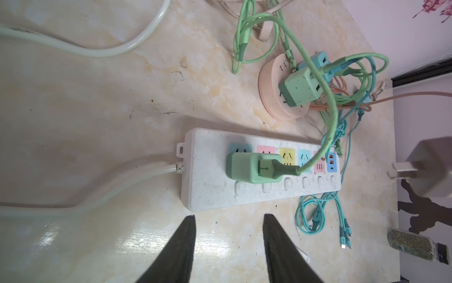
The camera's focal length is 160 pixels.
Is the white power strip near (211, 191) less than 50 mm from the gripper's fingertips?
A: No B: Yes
A
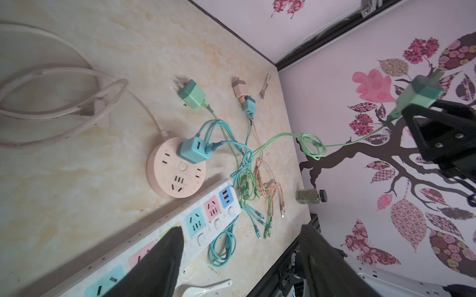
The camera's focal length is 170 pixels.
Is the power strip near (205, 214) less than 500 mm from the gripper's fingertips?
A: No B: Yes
B
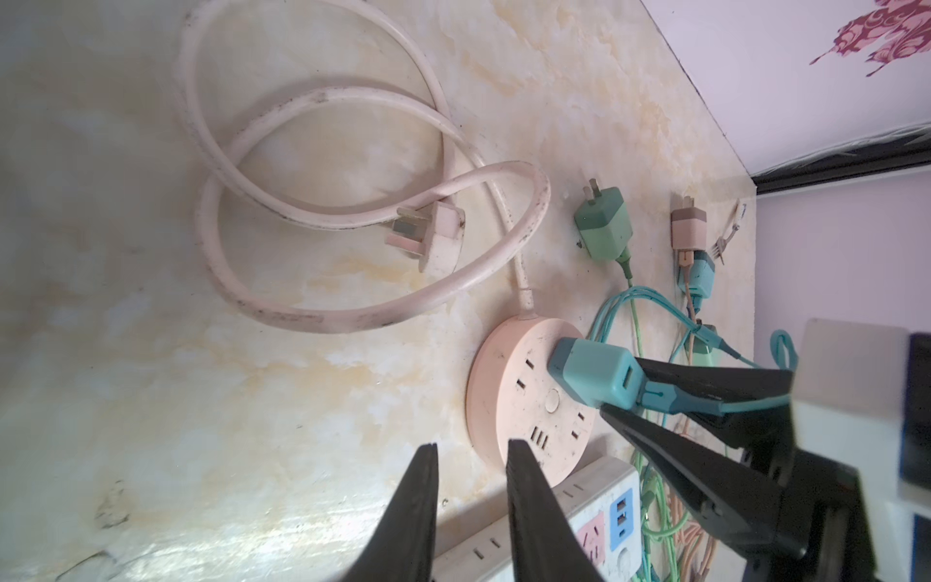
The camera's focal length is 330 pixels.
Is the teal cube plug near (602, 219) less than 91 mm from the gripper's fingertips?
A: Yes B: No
B
